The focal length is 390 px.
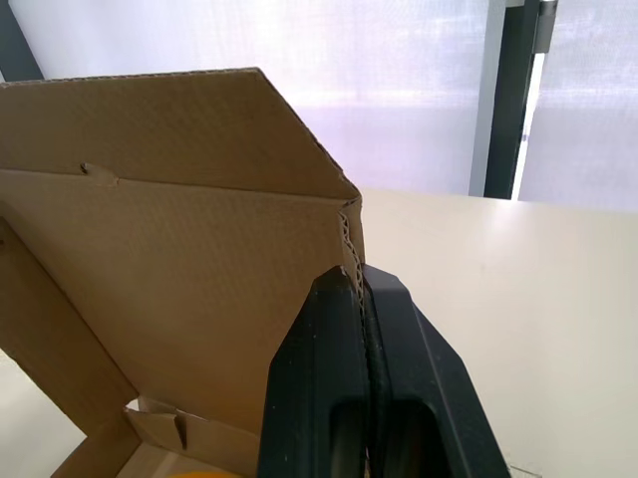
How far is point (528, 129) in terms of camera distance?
2.089 ft

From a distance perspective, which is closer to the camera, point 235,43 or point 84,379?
point 84,379

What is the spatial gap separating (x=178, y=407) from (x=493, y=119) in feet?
2.07

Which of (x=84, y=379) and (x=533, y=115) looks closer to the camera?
(x=84, y=379)

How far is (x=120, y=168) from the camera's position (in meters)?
0.12

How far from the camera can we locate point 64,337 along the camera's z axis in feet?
0.72

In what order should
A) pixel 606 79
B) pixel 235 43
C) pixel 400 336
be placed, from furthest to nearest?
pixel 235 43, pixel 606 79, pixel 400 336

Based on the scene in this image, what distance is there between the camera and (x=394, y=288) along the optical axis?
7.8 centimetres

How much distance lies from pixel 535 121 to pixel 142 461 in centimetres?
68.8

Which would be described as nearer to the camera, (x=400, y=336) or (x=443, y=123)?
(x=400, y=336)

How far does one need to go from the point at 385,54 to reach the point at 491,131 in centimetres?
22.7

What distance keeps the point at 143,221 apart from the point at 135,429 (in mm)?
208

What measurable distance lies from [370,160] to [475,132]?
0.20 meters

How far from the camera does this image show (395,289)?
0.08 m

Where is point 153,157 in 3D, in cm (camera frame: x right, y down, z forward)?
(-4.6, -2.3, 10.8)

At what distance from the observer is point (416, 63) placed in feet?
2.17

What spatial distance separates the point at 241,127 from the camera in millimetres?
85

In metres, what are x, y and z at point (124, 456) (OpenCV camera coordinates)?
(-0.133, 0.147, 0.263)

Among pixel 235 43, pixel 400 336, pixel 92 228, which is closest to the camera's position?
pixel 400 336

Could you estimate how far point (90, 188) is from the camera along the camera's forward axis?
5.35 inches

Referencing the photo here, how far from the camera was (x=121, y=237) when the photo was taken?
151 mm

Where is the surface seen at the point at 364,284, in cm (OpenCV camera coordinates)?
(0.9, 0.9, 8.1)

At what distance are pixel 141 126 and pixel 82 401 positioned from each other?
0.690 ft
